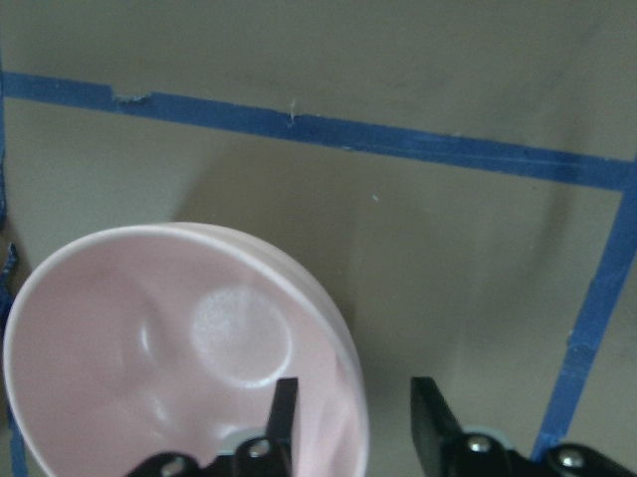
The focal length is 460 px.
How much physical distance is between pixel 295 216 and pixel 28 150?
0.370 ft

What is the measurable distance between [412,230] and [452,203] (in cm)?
1.6

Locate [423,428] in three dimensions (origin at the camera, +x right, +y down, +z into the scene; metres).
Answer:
(0.032, 0.058, 0.141)

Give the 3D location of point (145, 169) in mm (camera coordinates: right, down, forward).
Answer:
(-67, -27, 178)

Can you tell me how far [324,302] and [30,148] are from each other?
13.4 cm

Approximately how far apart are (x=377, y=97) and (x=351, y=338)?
90 mm

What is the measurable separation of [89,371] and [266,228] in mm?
86

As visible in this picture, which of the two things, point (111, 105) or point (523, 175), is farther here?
point (111, 105)

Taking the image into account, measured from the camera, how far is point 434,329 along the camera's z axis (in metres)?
0.173

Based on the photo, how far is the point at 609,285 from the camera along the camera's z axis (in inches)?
6.17

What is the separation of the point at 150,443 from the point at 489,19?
19.9 centimetres

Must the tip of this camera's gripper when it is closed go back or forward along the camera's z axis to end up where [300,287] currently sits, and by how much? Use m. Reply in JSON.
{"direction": "back", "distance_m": 0.031}

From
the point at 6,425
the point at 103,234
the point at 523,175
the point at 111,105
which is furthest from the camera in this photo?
the point at 6,425

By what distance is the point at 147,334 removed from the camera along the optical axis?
0.190 m

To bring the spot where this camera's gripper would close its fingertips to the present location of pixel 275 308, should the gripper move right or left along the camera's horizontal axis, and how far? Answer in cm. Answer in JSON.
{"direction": "left", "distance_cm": 3.0}

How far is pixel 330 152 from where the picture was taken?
0.162 metres

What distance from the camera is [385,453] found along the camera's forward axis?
0.192 m

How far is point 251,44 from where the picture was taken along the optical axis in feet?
0.517

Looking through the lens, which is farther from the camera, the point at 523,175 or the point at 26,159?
the point at 26,159

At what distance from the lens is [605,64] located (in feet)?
0.456

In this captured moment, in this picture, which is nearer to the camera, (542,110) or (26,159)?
(542,110)

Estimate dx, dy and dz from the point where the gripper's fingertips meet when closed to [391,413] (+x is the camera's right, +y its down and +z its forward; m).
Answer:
(0.017, 0.012, 0.026)

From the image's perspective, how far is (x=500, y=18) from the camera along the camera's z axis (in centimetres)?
14.1

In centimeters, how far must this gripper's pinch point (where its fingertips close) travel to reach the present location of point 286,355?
3.8

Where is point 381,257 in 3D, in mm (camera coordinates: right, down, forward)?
(23, 6, 169)

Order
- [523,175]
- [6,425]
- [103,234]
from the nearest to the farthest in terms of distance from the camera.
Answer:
[103,234], [523,175], [6,425]

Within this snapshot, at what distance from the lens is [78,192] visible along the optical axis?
186 mm
